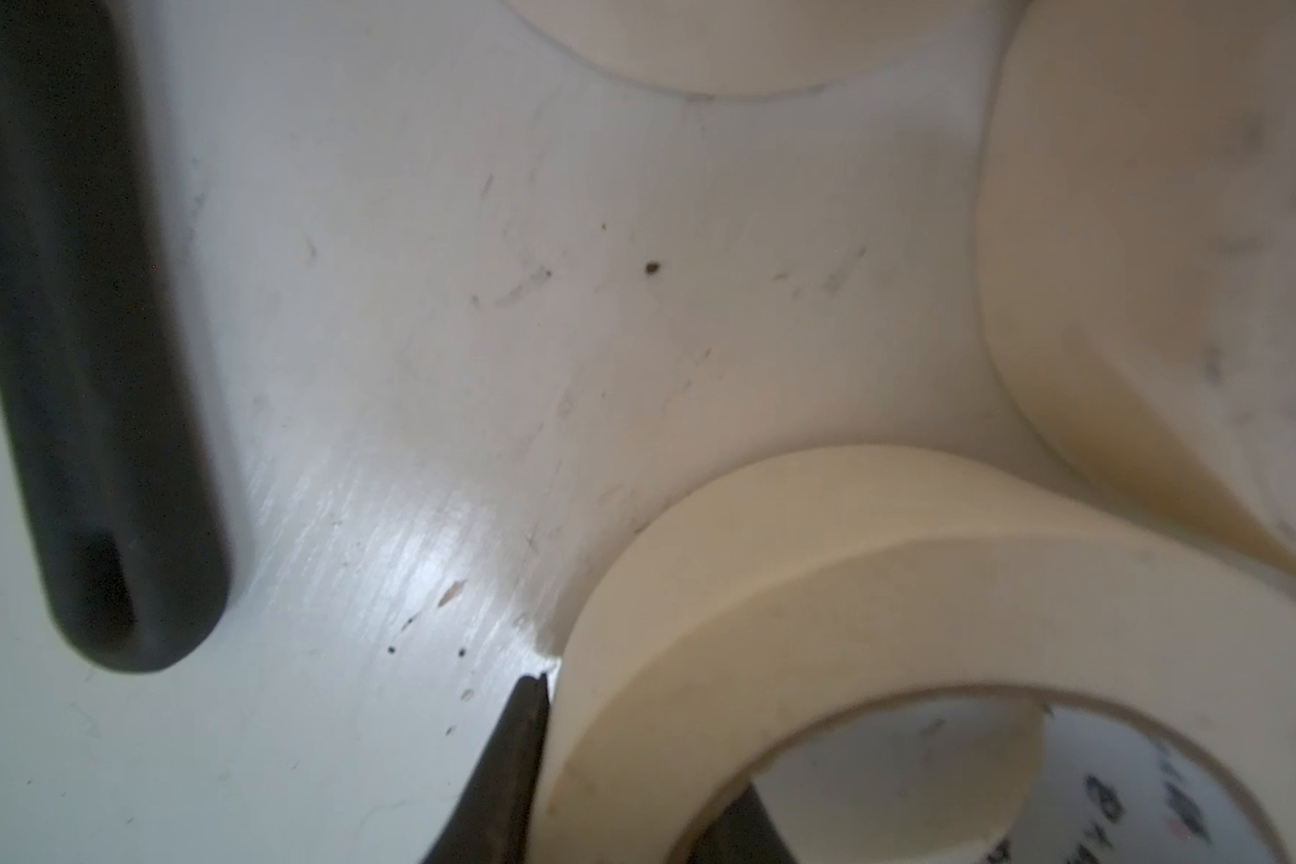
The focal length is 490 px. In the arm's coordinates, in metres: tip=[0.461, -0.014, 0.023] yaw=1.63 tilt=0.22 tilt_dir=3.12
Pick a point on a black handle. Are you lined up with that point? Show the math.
Black handle: at (77, 419)
Spot straight below the gripper: (610, 665)
Offset right in the picture ≈ -0.084 m
Offset up in the picture ≈ 0.054 m
Picture right, in the arm's axes = (cos(yaw), sin(yaw)) = (cos(1.63), sin(1.63)) = (-0.059, 0.998)
Picture up, in the arm's axes = (-sin(yaw), cos(yaw)) = (-0.998, -0.059)
Move = offset right × picture right + offset up × picture up = -0.084 × (-0.059, 0.998) + 0.054 × (-0.998, -0.059) = (-0.049, -0.087) m
Goal = tip + move = (0.461, -0.014) + (-0.049, -0.087) = (0.412, -0.101) m
Distance to move = √((-0.049)² + (-0.087)²) = 0.100 m
Lined up (within 0.02 m)? 0.100 ≥ 0.02, so no
